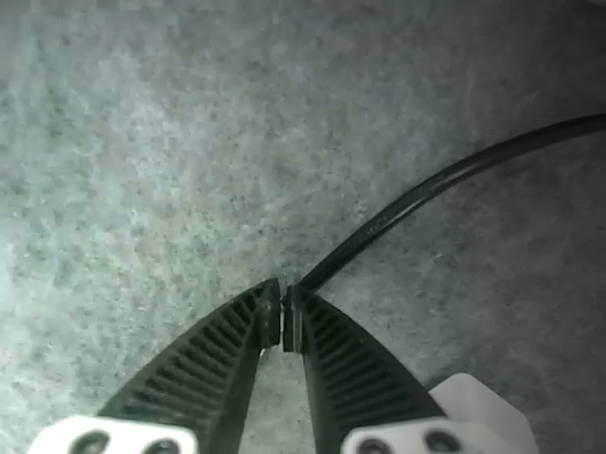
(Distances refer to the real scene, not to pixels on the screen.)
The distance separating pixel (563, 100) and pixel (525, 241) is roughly 0.04 m.
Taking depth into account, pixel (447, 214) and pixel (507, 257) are 0.02 m apart.
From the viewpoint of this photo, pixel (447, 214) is 0.13 m away.
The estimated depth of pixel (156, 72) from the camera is 0.12 m.
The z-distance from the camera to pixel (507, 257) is 0.13 m.
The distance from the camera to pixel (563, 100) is 0.11 m.
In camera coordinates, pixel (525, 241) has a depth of 0.13 m.
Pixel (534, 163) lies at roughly 0.12 m from the camera.
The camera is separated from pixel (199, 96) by 0.12 m.
